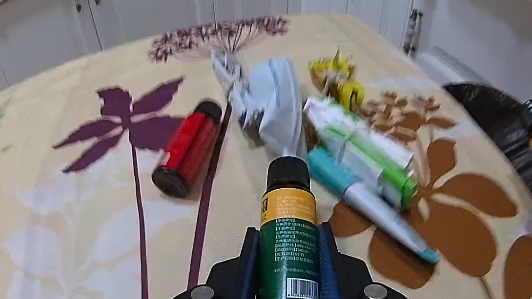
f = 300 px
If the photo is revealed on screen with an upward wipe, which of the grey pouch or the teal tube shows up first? the teal tube
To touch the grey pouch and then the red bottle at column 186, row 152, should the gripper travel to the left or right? left
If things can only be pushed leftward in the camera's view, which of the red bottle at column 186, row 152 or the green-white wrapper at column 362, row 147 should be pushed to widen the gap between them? the red bottle
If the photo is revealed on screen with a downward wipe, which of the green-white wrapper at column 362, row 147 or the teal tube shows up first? the green-white wrapper
